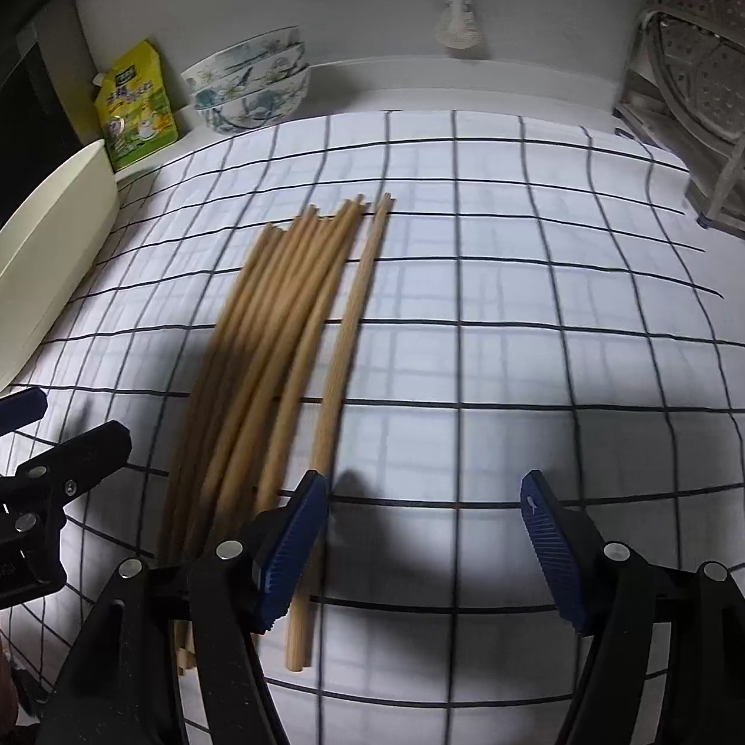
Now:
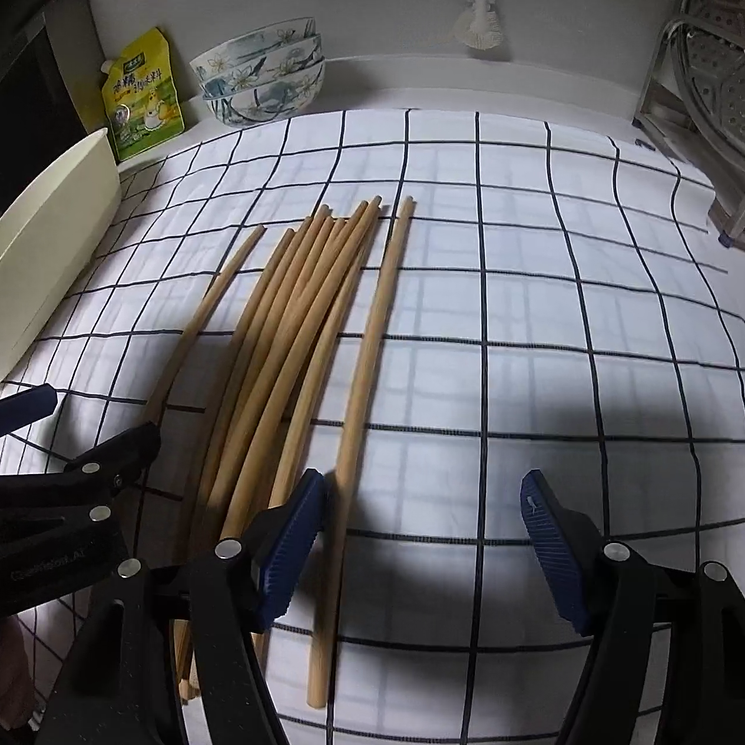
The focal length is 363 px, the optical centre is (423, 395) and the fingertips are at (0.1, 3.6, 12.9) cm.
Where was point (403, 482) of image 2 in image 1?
[385, 451]
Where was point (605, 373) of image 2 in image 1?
[577, 348]
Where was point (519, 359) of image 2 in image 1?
[493, 337]
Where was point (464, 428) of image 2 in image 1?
[442, 400]
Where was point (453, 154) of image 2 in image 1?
[432, 151]
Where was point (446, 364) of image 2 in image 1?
[424, 343]
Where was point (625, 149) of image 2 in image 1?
[599, 138]
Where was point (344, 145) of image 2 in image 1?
[329, 148]
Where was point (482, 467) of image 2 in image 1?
[459, 436]
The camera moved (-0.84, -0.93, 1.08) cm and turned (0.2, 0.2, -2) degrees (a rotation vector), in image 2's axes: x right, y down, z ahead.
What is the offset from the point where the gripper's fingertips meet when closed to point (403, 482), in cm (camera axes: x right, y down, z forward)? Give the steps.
Match in image 1: (385, 451)
Lens distortion: small
With the camera's turn undone = (385, 451) rotated by (-0.2, -0.2, 2) degrees = (382, 451)
Disparity in y = 451 − 482 = -31 px
Pixels from centre = 451 − 395 = 56 px
Depth = (focal length × move down − pixels from centre × move ahead) / disparity = (363 × (-0.93) − 56 × 1.08) / (-31) = (-337.59 − 60.48) / (-31) = -398.07 / (-31) = 12.8 cm
Right of the camera = (x − centre x) × depth / focal length = (403 − 423) × 12.8 / 363 = -0.7 cm
Down from the camera = (y − centre y) × depth / focal length = (482 − 395) × 12.8 / 363 = 3.1 cm
Offset = (right, down, depth) − fingertips = (-0.7, 3.1, 12.8) − (0.1, 3.6, 12.9) = (-0.8, -0.5, -0.1) cm
Between the fingers? yes
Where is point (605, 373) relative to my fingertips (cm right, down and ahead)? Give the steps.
Match in image 1: (577, 348)
Lens distortion: too large to triangulate
Estimated depth ≈ 14.0 cm
Right of the camera ≈ 7.7 cm
Down from the camera ≈ -0.9 cm
Offset = (right, down, depth) − fingertips = (7.7, -0.9, 14.0) − (0.1, 3.6, 12.9) = (7.6, -4.5, 1.1) cm
Between the fingers? no
